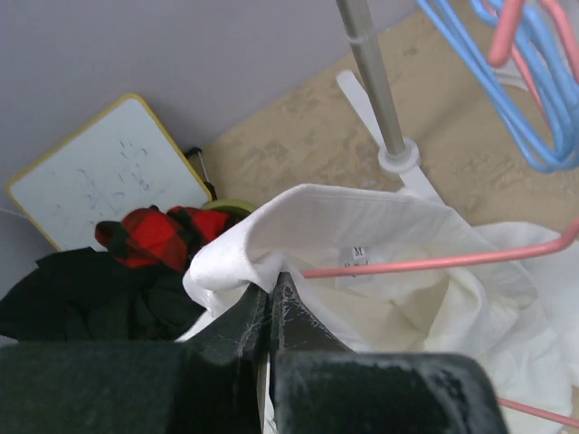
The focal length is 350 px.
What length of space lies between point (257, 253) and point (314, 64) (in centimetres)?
55.8

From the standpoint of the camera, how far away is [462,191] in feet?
1.555

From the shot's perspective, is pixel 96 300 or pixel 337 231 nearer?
pixel 337 231

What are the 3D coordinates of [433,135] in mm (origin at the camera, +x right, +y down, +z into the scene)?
(205, -125, 514)

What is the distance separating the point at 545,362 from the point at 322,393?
0.441m

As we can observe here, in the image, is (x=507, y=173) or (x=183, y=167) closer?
(x=507, y=173)

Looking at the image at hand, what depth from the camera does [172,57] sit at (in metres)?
0.517

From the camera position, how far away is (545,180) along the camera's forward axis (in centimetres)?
44.0

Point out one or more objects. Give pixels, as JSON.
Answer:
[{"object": "size label", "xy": [358, 251]}]

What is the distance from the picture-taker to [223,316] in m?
0.094

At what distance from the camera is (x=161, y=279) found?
394 millimetres

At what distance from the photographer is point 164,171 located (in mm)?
571

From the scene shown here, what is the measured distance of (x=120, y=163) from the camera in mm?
569

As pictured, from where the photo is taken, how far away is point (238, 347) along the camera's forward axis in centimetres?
7.2

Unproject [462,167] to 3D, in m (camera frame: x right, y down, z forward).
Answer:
(0.233, -0.072, 0.484)

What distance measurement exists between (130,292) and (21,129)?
34.2 centimetres

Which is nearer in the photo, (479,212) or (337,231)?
(337,231)

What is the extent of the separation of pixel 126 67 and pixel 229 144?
0.689ft
